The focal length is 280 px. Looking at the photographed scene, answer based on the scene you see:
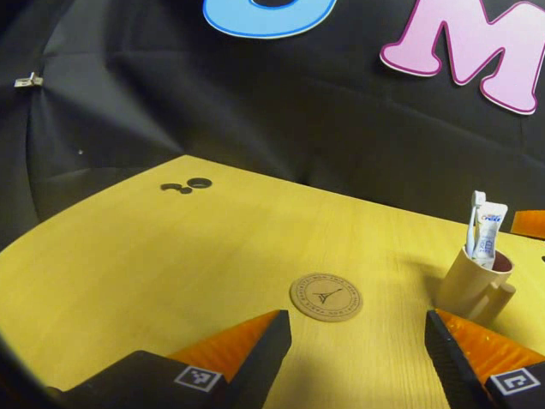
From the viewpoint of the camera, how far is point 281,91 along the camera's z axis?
0.509 metres

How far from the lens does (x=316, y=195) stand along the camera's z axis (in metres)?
0.591

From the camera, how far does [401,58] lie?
394mm

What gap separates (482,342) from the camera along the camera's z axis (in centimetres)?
8.4

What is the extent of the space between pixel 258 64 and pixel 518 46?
0.534m

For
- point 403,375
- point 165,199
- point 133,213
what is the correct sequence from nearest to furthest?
point 403,375 < point 133,213 < point 165,199

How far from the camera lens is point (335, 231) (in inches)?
17.92

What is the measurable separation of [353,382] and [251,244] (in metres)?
0.248

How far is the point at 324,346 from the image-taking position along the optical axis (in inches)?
9.18

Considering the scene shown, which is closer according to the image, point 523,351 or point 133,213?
point 523,351

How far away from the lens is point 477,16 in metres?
0.289

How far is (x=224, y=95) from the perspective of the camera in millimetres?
550

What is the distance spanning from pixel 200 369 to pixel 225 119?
0.576m

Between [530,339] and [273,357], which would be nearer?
[273,357]

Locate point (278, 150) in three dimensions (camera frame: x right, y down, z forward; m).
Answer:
(0.011, -0.132, 0.592)

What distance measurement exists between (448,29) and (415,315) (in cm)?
55.0

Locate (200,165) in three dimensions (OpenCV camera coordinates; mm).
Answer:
(-179, -101, 644)

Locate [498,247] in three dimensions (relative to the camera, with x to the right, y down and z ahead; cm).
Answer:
(48.2, 11.7, 44.4)

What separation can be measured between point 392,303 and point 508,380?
0.874ft

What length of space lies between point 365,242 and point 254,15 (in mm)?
522

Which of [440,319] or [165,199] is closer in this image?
[440,319]

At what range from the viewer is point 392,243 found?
43.2 centimetres

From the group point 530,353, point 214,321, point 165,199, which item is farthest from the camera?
point 165,199
